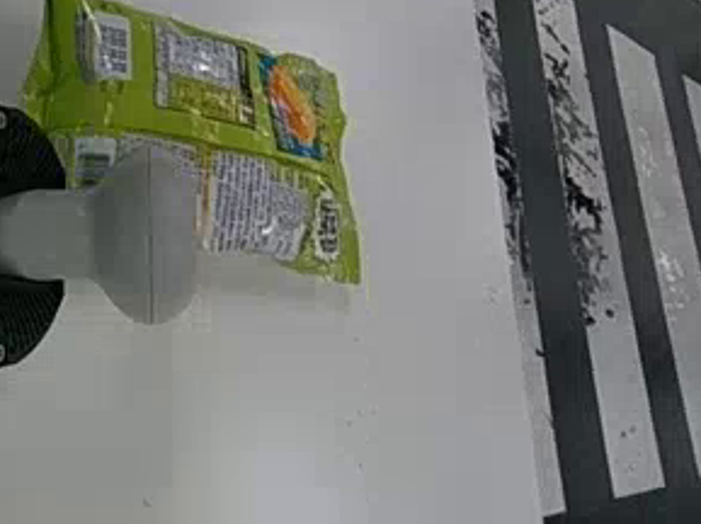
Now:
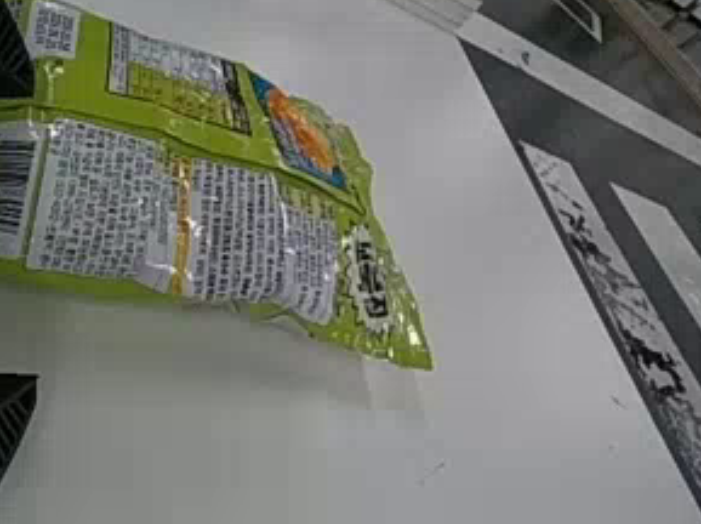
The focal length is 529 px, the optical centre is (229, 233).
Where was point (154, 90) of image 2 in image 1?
[188, 100]
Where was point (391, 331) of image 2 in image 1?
[337, 259]
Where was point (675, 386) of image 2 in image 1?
[594, 228]
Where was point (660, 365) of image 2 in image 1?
[589, 209]
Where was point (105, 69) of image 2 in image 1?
[152, 84]
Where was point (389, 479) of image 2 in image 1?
[320, 348]
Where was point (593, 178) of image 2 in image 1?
[590, 21]
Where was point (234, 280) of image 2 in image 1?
[236, 240]
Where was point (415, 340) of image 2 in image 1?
[352, 265]
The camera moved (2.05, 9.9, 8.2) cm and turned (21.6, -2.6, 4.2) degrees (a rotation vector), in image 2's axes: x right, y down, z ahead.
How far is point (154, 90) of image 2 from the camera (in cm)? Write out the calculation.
Same point in image 1: (188, 100)
Lens distortion: small
Corrected for the turn = (188, 100) rotated by (-21.6, 2.6, -4.2) degrees = (211, 305)
Disparity in y = 305 - 90 = 215 px
Pixels from centre = 305 - 233 = 72 px
Depth = (focal length · move down - pixels from centre · move ahead) / disparity = (529 · 9.9 - 72 · 8.2) / 215 = (5237.1 - 590.4) / 215 = 4646.7 / 215 = 21.6 cm
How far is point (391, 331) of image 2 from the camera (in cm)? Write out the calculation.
Same point in image 1: (337, 259)
Lens distortion: small
Corrected for the turn = (337, 259) rotated by (-21.6, 2.6, -4.2) degrees = (384, 464)
Disparity in y = 464 - 331 = 133 px
Pixels from centre = 464 - 233 = 231 px
Depth = (focal length · move down - pixels from centre · move ahead) / disparity = (529 · 9.9 - 231 · 8.2) / 133 = (5237.1 - 1894.2) / 133 = 3342.9 / 133 = 25.1 cm
